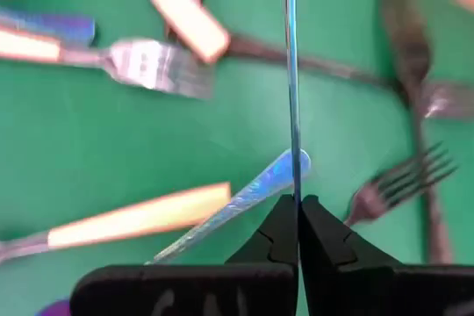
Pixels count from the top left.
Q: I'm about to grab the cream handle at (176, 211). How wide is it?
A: approximately 2.1 cm
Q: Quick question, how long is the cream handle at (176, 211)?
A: approximately 12.1 cm
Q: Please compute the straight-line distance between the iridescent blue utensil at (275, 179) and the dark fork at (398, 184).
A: approximately 9.1 cm
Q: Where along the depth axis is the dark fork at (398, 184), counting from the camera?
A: approximately 20.9 cm
